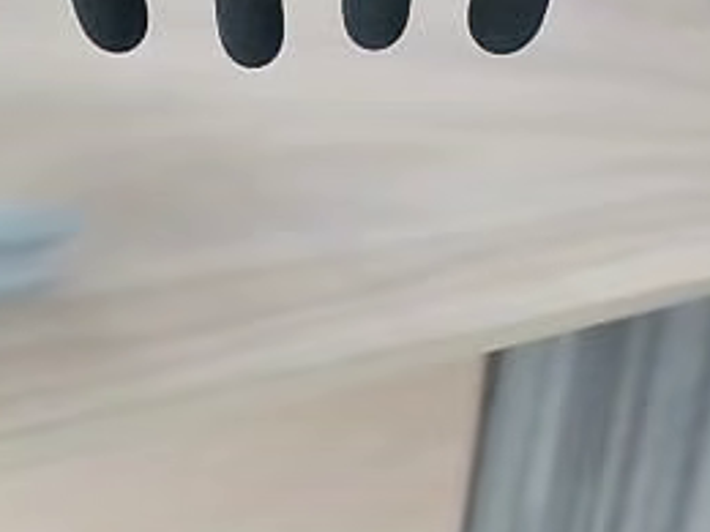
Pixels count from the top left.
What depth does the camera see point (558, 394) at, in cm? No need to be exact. Estimated at 81 cm.
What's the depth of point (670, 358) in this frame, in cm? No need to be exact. Close to 75 cm.
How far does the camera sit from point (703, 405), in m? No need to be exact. It's 0.73 m away.
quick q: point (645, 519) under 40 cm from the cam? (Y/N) N
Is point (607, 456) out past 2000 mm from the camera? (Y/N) N
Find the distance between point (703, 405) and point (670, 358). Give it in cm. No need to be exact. Around 4 cm, point to point.
